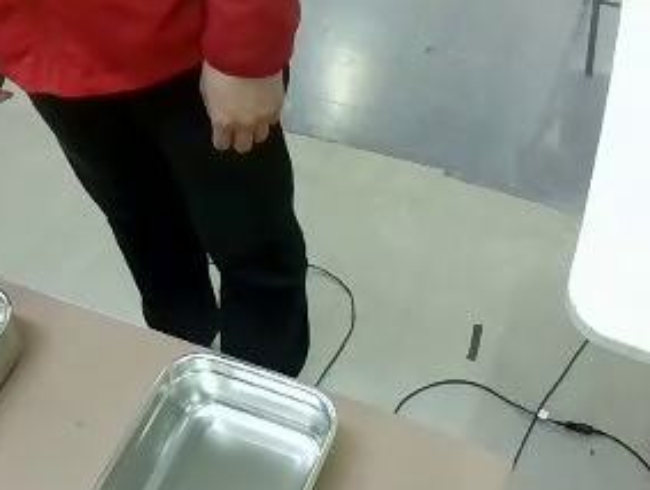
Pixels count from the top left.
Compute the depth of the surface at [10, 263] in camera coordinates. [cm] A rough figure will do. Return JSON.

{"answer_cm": 191}

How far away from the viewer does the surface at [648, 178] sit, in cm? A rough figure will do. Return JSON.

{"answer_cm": 76}

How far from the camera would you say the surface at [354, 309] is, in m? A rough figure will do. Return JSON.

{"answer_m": 1.76}

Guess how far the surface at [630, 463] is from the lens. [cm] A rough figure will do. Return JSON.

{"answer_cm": 150}

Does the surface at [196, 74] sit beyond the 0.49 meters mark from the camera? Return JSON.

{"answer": true}

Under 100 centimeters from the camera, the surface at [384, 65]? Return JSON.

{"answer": false}

